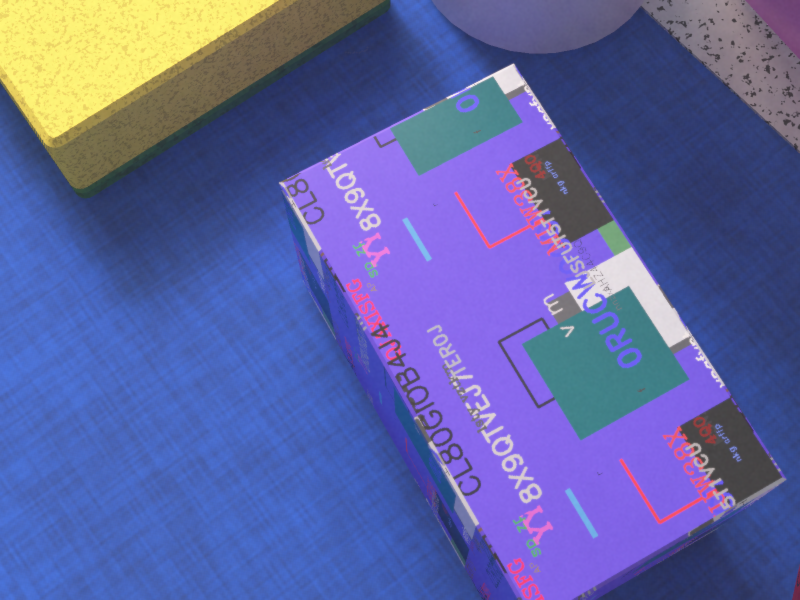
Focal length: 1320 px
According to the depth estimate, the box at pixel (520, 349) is 294 mm from the camera.
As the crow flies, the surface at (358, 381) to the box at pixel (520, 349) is 83 mm.
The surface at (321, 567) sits 351 mm from the camera.
